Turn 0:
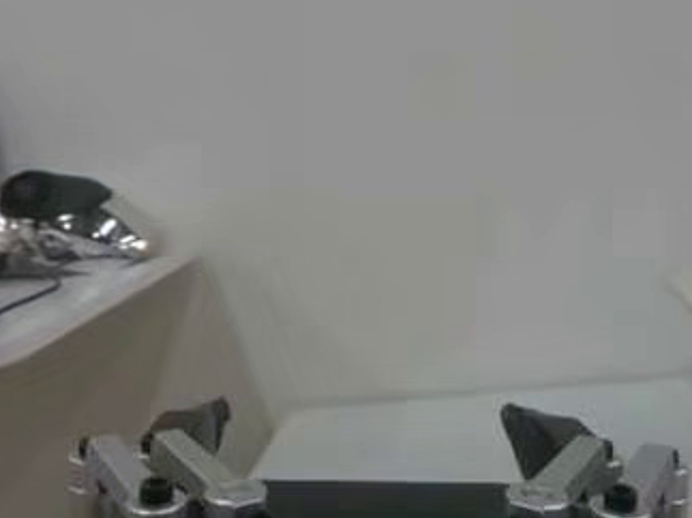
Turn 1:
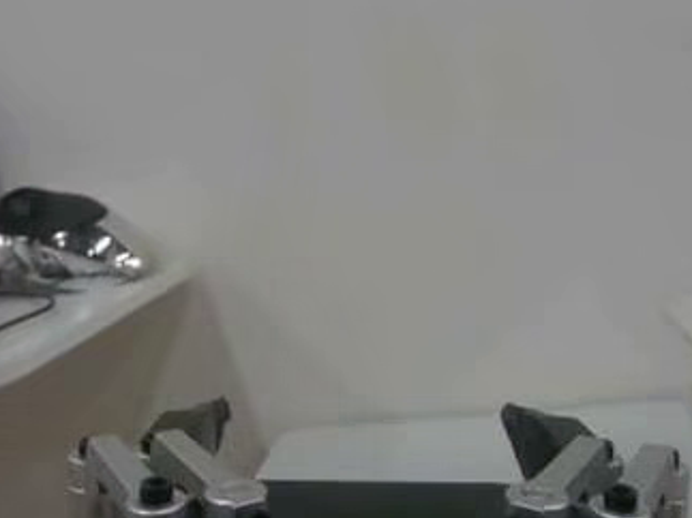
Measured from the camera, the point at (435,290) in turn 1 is 30.1 in away.
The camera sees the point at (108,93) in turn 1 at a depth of 31.2 in.
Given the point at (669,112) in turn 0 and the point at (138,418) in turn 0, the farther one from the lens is the point at (138,418) in turn 0.
